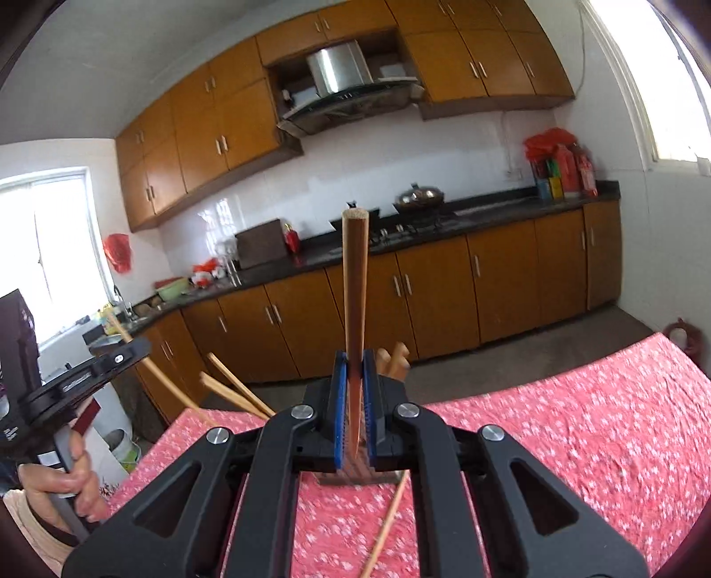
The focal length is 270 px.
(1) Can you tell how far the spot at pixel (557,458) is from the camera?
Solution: ~0.252 metres
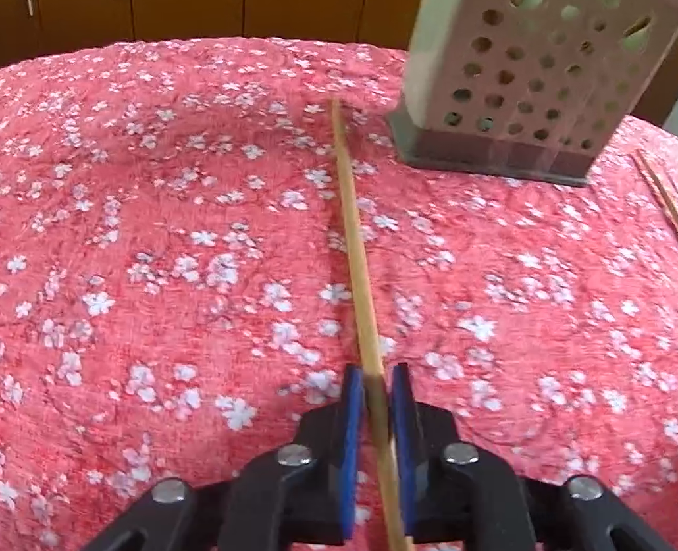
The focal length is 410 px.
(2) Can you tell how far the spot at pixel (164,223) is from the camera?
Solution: ~0.165 metres
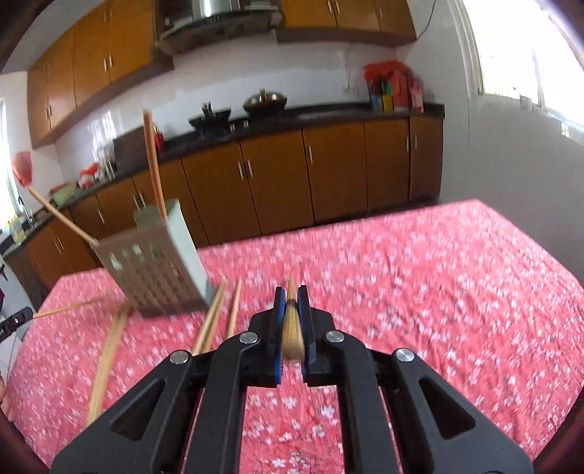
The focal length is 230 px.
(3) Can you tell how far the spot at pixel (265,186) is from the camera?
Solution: ~1.410 metres
